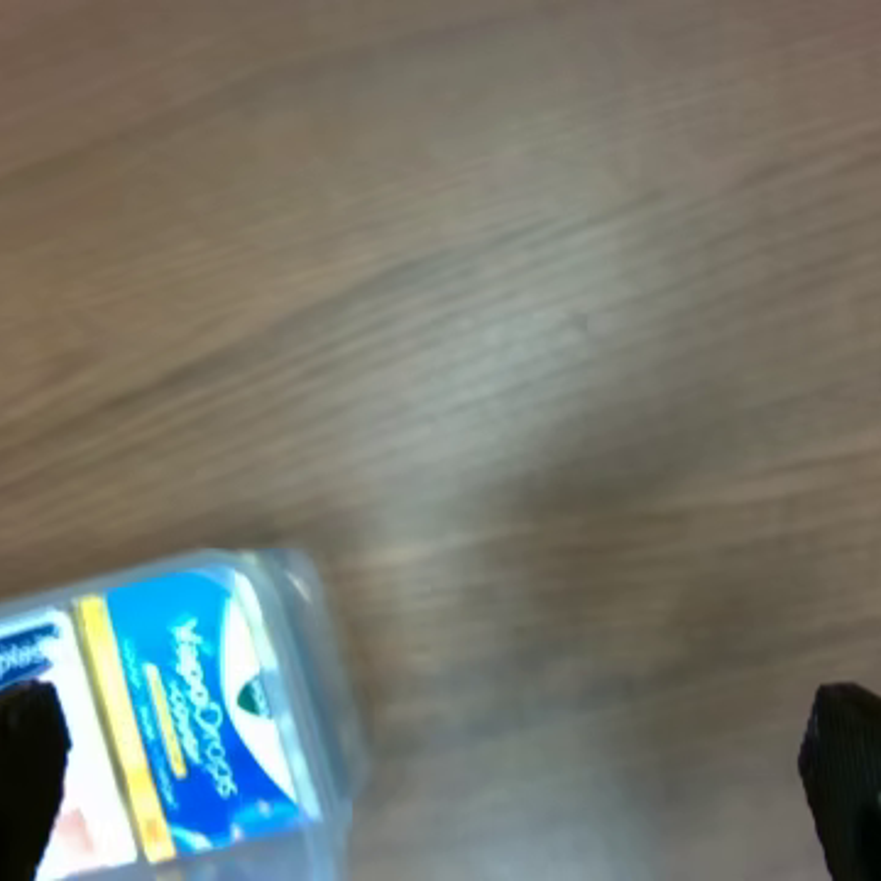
The TCP must translate sideways to align with the container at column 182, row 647, by 0.10 m left.
The forward offset of the container from the gripper's fingertips along the gripper's pointing direction is 0.19 m.
